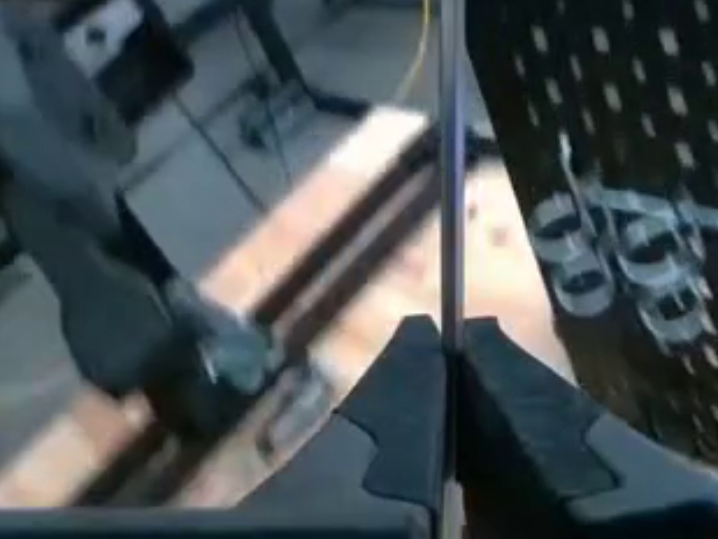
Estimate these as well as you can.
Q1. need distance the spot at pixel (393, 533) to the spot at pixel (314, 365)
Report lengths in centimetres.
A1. 61.6

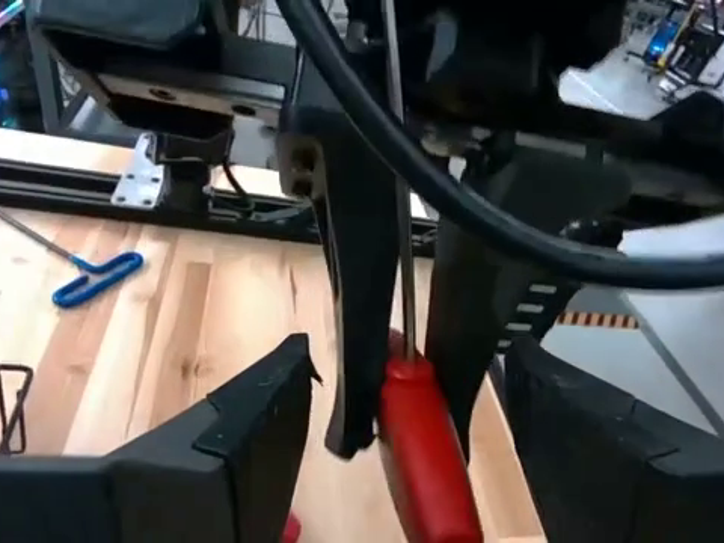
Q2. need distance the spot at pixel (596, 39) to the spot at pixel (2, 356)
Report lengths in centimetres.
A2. 50.2

